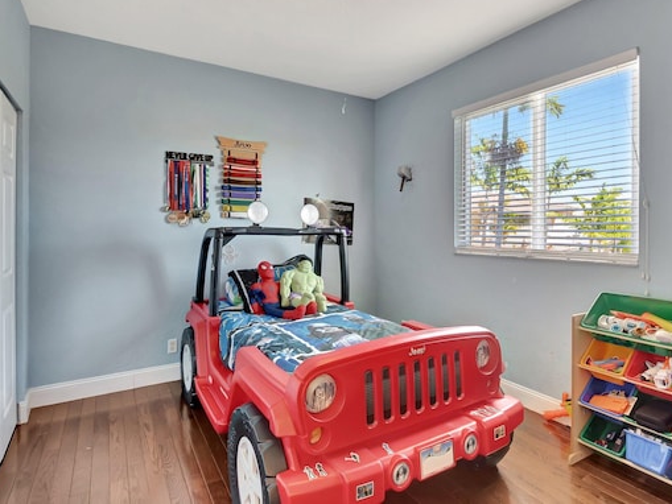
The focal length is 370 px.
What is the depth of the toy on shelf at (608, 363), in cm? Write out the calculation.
Edges: (587, 359), (624, 366)
Physical span ≈ 21.3 cm
Apparent span = √((624 - 587)² + (366 - 359)²) = 38 px
Distance = focal length · physical span / apparent span = 370 · 21.3 / 38 = 207.4 cm
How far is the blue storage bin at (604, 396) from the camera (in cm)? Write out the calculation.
Edges: (582, 391), (635, 402)
Physical span ≈ 30.8 cm
Apparent span = √((635 - 582)² + (402 - 391)²) = 54 px
Distance = focal length · physical span / apparent span = 370 · 30.8 / 54 = 211.0 cm
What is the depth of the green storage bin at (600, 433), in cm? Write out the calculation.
Edges: (579, 436), (625, 454)
Physical span ≈ 27.5 cm
Apparent span = √((625 - 579)² + (454 - 436)²) = 49 px
Distance = focal length · physical span / apparent span = 370 · 27.5 / 49 = 207.7 cm
